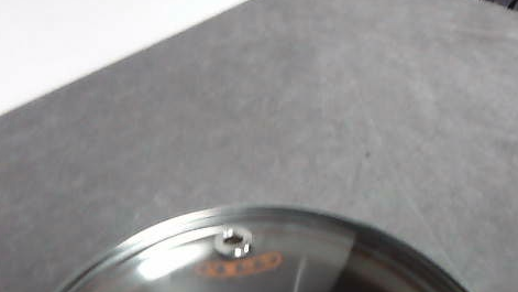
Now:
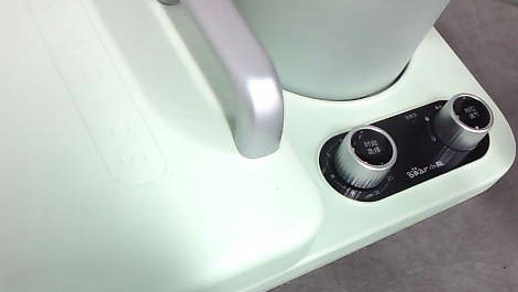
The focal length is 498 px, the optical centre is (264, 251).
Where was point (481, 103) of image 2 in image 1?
out of view
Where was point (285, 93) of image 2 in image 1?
out of view
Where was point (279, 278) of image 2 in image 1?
out of view
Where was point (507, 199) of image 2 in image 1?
out of view
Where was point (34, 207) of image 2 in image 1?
out of view
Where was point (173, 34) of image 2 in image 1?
out of view
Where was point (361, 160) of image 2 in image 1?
out of view
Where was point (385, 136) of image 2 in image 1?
out of view
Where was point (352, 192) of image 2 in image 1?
out of view
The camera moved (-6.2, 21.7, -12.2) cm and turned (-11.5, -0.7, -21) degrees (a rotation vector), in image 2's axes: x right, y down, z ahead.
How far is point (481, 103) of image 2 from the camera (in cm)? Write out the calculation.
Same point in image 1: out of view, so can't triangulate
Depth by eye ~ 33.1 cm
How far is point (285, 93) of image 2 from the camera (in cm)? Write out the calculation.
Same point in image 1: out of view, so can't triangulate
Depth by eye ~ 32.3 cm
